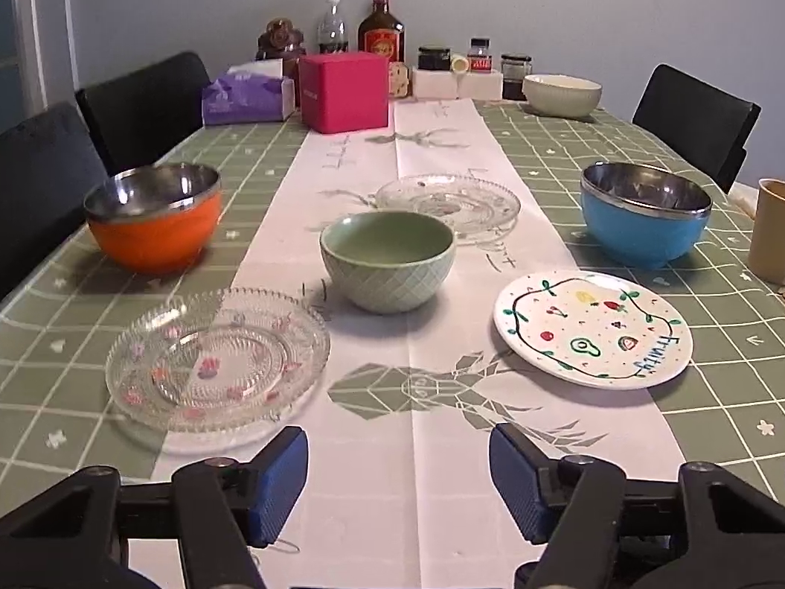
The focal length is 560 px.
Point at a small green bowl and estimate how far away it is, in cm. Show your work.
Pixel: (404, 269)
Edges: (324, 262), (452, 262)
Size in the image = 452 − 324 = 128 px
Physical size ≈ 8.5 cm
Depth = focal length × physical size / size in the image = 560 × 8.5 / 128 = 37.2 cm
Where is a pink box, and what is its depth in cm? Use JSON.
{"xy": [342, 88], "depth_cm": 80.1}
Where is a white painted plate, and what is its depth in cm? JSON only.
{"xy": [599, 330], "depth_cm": 37.6}
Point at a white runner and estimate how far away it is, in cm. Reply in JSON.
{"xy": [400, 505], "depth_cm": 25.9}
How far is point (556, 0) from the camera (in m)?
1.039
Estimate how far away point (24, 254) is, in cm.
49.1
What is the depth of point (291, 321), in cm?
38.6
